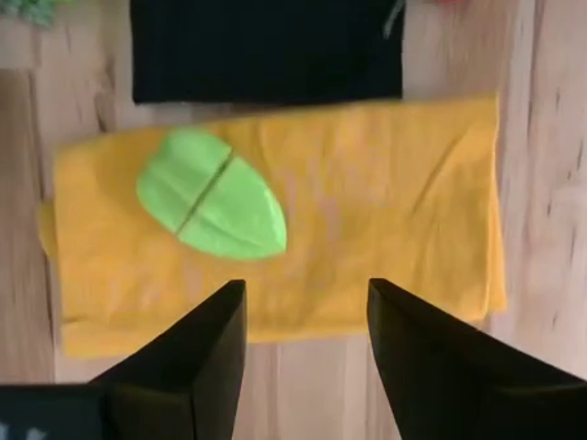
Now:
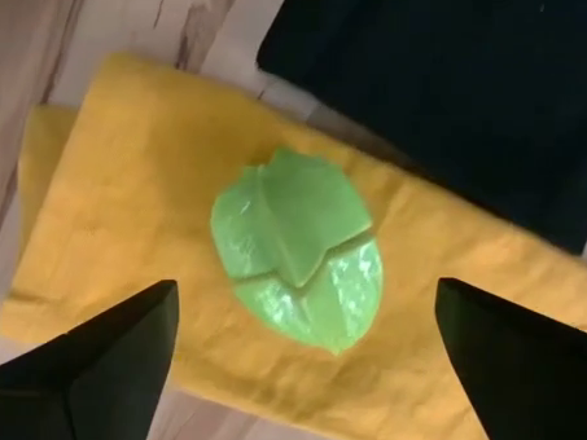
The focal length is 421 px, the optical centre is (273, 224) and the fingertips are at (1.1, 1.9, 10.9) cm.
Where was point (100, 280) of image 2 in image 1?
[115, 287]
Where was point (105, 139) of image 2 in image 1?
[75, 194]
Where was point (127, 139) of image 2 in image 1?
[86, 188]
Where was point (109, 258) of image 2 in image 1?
[113, 270]
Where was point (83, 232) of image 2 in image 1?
[88, 260]
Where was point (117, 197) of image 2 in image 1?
[98, 226]
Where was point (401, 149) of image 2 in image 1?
[252, 101]
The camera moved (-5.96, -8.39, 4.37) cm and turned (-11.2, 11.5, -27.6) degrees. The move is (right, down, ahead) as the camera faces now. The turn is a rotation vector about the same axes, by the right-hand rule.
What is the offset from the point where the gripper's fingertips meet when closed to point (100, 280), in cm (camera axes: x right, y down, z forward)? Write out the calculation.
In image 1: (115, 287)
Lens distortion: small
Without the rotation = (115, 287) rotated by (11.2, -11.5, 27.6) degrees = (18, 98)
Parallax in y = 98 − 280 = -182 px
Pixels from centre = 98 − 224 = -126 px
Depth = (focal length × move down − pixels from centre × move ahead) / parallax = (421 × (-8.39) − (-126) × 4.37) / (-182) = (-3532.19 − (-550.62)) / (-182) = -2981.57 / (-182) = 16.4 cm
Right of the camera = (x − centre x) × depth / focal length = (100 − 273) × 16.4 / 421 = -6.7 cm
Down from the camera = (y − centre y) × depth / focal length = (280 − 224) × 16.4 / 421 = 2.2 cm
Offset = (right, down, depth) − fingertips = (-6.7, 2.2, 16.4) − (1.1, 1.9, 10.9) = (-7.8, 0.3, 5.5) cm
Between the fingers? no
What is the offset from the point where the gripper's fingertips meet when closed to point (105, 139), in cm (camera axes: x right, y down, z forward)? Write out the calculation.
In image 1: (75, 194)
Lens distortion: small
Without the rotation = (75, 194) rotated by (11.2, -11.5, 27.6) degrees = (13, -27)
Parallax in y = -27 − 139 = -166 px
Pixels from centre = -27 − 224 = -251 px
Depth = (focal length × move down − pixels from centre × move ahead) / parallax = (421 × (-8.39) − (-251) × 4.37) / (-166) = (-3532.19 − (-1096.87)) / (-166) = -2435.32 / (-166) = 14.7 cm
Right of the camera = (x − centre x) × depth / focal length = (105 − 273) × 14.7 / 421 = -5.9 cm
Down from the camera = (y − centre y) × depth / focal length = (139 − 224) × 14.7 / 421 = -3.0 cm
Offset = (right, down, depth) − fingertips = (-5.9, -3.0, 14.7) − (1.1, 1.9, 10.9) = (-7.0, -4.9, 3.8) cm
Between the fingers? no
